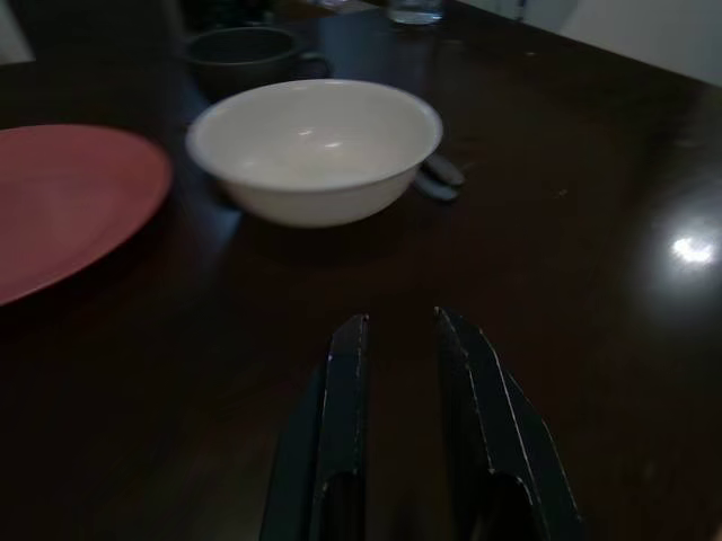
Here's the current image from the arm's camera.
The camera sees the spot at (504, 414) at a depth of 7.1cm.
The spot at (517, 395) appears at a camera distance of 7.5cm.
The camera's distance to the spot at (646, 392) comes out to 20.0cm.
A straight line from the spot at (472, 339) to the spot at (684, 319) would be 20.0cm long.
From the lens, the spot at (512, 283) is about 25.6cm away.
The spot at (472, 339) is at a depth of 9.1cm.
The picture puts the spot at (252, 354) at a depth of 22.2cm.
